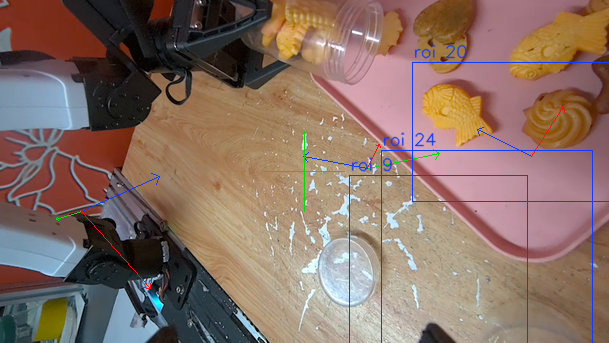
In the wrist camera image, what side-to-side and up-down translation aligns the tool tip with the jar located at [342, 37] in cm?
right: 3.2 cm and up: 7.5 cm
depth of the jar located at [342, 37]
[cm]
approx. 23.3 cm
